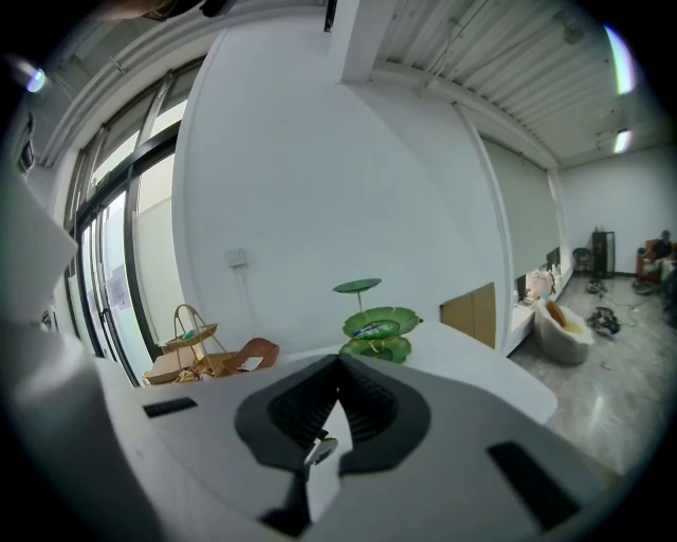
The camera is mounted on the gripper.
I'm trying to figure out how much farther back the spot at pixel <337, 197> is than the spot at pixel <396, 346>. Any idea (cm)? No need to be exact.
26
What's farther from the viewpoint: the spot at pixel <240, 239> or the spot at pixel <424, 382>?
spot at pixel <240, 239>
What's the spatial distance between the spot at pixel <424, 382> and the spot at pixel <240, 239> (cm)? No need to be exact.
88
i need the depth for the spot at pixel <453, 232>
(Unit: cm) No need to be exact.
91
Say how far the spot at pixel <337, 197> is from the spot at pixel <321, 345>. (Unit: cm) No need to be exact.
78
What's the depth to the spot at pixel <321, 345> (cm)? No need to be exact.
79
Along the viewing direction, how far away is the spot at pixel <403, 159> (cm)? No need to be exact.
83
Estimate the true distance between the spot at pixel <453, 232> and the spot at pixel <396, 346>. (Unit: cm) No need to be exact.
85
